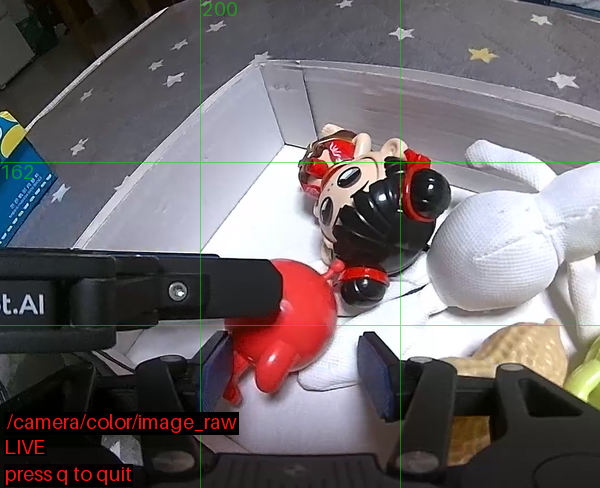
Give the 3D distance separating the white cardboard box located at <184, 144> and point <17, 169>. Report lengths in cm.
21.9cm
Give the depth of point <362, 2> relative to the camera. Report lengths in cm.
40.9cm
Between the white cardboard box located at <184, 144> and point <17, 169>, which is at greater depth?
point <17, 169>
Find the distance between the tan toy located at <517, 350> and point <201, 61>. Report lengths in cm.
41.2cm
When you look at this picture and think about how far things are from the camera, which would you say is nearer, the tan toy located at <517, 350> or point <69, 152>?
the tan toy located at <517, 350>
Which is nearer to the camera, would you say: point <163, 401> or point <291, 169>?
point <163, 401>
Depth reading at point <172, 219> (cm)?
22.0cm
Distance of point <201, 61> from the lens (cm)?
41.1cm
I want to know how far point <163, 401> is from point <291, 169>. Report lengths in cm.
20.7cm
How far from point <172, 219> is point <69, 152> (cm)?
25.1cm
